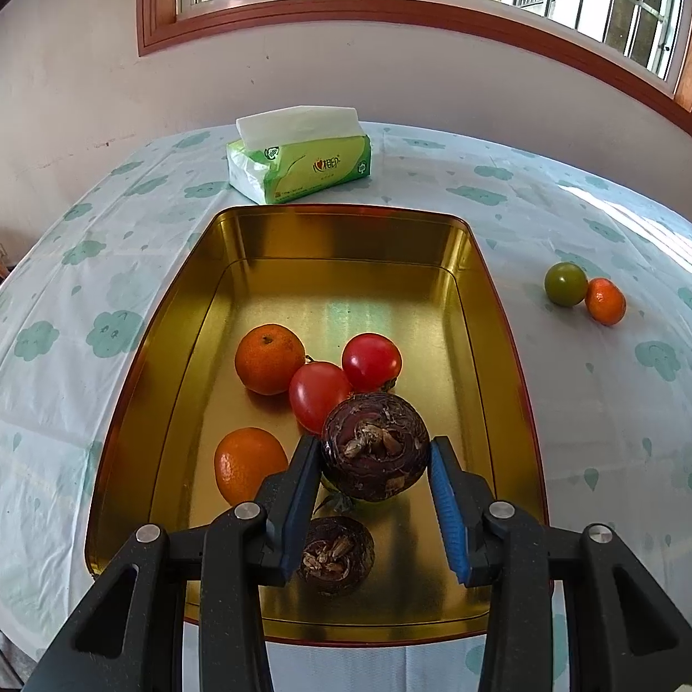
Is it false that the green fruit at (566,280) sits right of the photo's centre?
Answer:
No
If the true camera distance of the dark brown wrinkled fruit at (375,438) were mistakenly recorded as the distance of the green fruit at (566,280), would the recorded value for the green fruit at (566,280) be too high or too low?
Answer:
Too low
Measured horizontally, which is nearer the left border of the photo: the green tissue pack or the green fruit at (566,280)?
Answer:
The green tissue pack
If only a small saucer is free to put one down on, which would fit on it more easily, the green tissue pack or the dark brown wrinkled fruit at (375,438)?
Answer:
The dark brown wrinkled fruit
If the length of the green tissue pack is found by multiplying the length of the dark brown wrinkled fruit at (375,438) by some factor, would a factor smaller than 1 be wrong?
Answer:
Yes
